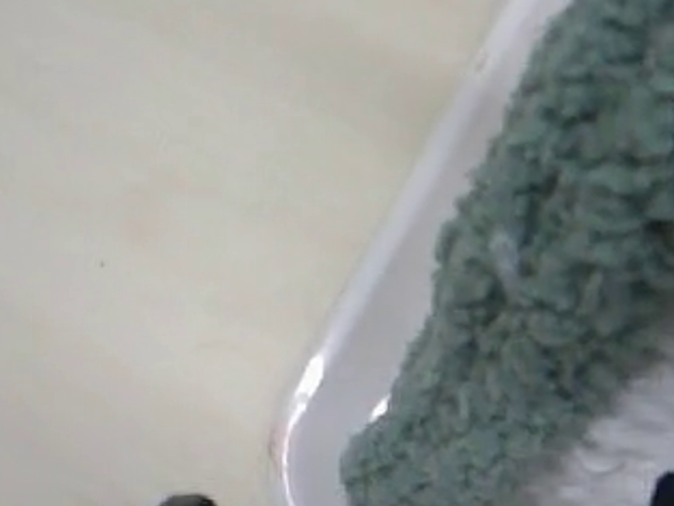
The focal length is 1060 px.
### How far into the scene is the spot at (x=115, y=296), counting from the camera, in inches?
Roughly 10.6 inches.

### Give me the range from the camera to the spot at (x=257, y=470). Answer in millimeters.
Roughly 246 millimeters.

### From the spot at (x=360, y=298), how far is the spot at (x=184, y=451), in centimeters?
Roughly 5.5 centimeters.

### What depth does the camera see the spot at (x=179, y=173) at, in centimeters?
Roughly 27.6 centimeters.

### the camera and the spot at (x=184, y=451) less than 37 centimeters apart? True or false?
True.

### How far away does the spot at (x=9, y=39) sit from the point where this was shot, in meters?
Roughly 0.301 meters.

